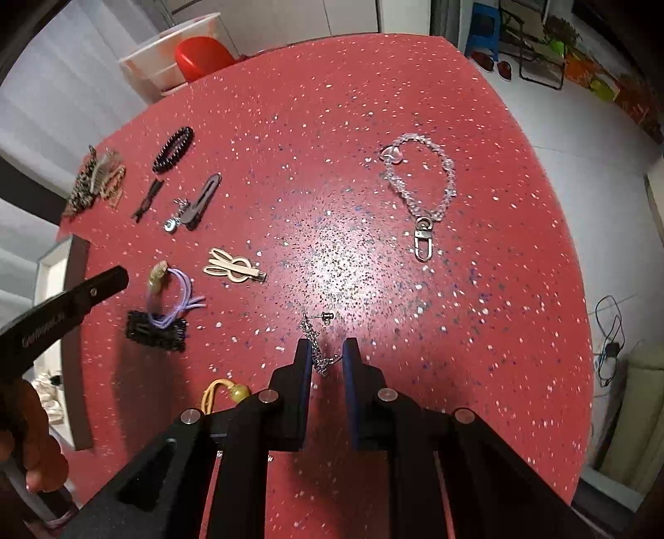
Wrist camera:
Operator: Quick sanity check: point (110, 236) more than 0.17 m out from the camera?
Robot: yes
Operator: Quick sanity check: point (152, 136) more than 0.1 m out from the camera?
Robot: yes
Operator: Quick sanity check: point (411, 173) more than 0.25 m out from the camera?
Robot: no
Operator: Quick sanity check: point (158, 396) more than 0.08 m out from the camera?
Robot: yes
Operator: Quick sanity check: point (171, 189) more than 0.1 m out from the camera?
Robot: yes
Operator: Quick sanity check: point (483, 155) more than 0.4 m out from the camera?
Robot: no
